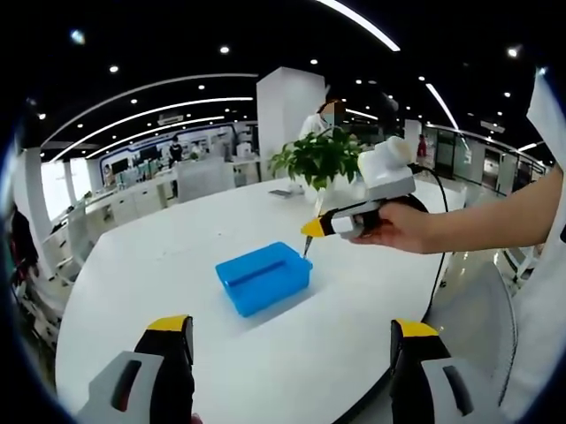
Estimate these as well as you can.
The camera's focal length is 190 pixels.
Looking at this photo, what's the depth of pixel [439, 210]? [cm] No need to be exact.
72 cm
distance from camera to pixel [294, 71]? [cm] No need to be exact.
228 cm
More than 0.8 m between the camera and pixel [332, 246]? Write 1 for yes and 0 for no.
0
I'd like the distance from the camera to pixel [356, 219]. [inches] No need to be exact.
9 in
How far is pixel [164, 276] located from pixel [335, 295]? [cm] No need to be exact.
43 cm
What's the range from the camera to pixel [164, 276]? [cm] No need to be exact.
40 cm
